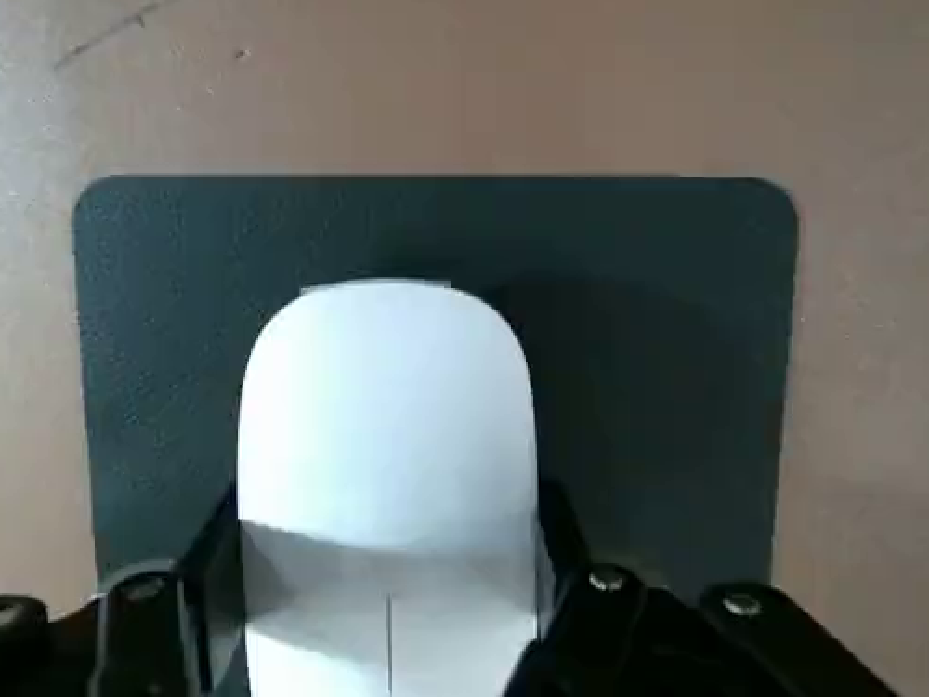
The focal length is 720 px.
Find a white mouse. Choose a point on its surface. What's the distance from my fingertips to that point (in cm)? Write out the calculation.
Where the fingertips would meet: at (399, 506), depth: about 15.6 cm
White mouse: at (389, 422), depth: about 13.4 cm
Ahead = object depth - fingertip depth = 13.4 - 15.6 = -2.2 cm
Right of the fingertips: about -0.1 cm
Down from the fingertips: about -2.3 cm
Total distance = sqrt(ahead^2 + right^2 + down^2) = sqrt((-2.2)^2 + (-0.1)^2 + (-2.3)^2) = 3.2 cm
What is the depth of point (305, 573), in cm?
13.4
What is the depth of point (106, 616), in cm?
9.9
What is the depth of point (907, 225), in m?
0.156
